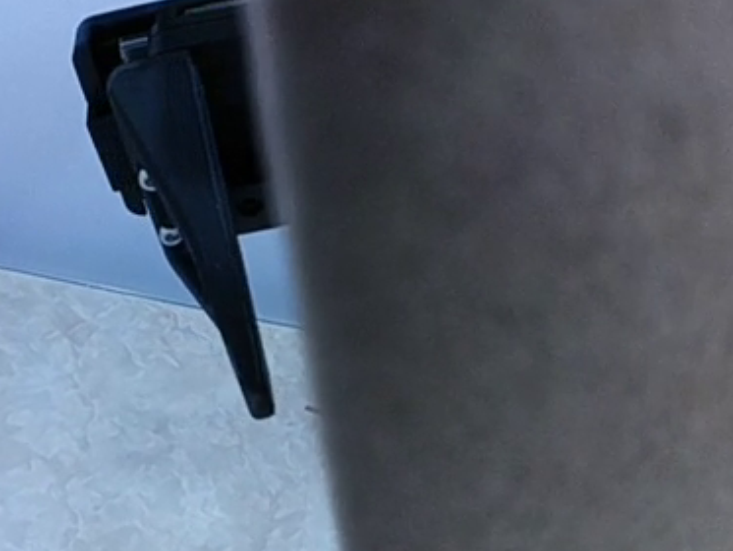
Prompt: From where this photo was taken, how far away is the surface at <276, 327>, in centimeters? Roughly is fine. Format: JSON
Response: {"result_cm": 63}

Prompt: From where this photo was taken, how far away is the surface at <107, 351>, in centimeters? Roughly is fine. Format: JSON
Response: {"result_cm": 52}

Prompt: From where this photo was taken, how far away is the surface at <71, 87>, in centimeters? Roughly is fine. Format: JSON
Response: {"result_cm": 58}

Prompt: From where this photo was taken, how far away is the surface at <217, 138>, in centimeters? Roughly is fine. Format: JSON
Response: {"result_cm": 16}

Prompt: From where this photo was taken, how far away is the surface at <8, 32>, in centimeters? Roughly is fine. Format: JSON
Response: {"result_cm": 55}

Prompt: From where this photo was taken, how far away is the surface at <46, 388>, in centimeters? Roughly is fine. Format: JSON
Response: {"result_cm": 46}

